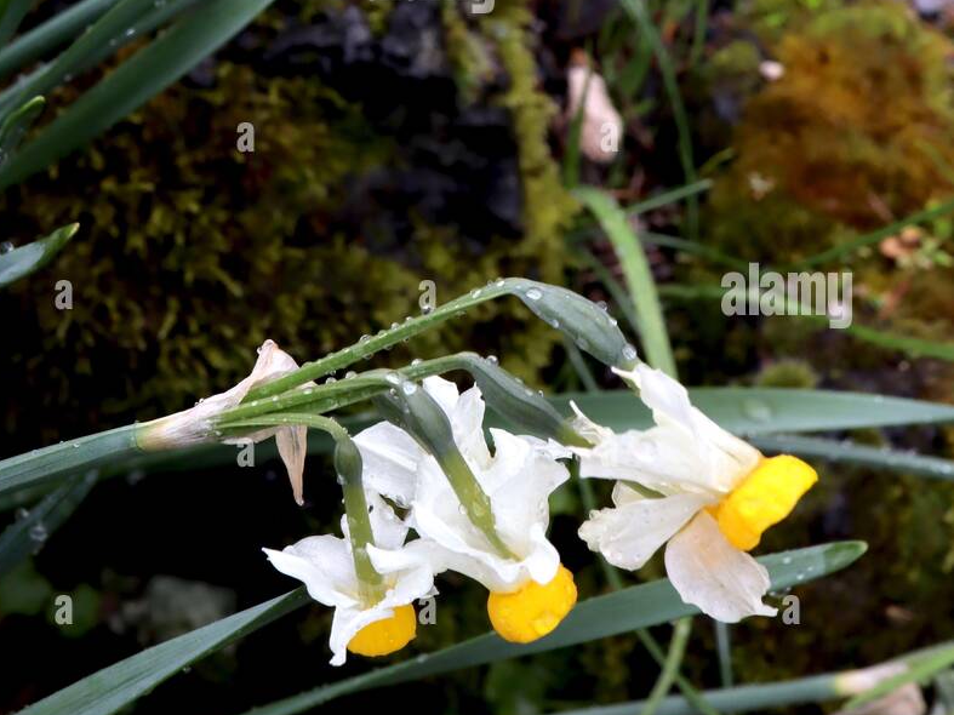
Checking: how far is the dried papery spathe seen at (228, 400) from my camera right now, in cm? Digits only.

40.8

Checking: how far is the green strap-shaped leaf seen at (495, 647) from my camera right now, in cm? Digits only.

50.3

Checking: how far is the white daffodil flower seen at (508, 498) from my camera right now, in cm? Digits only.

40.1

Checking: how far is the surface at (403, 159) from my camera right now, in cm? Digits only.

65.9

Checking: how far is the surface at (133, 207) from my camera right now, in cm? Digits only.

62.1

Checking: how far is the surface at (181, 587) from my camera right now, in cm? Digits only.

62.7

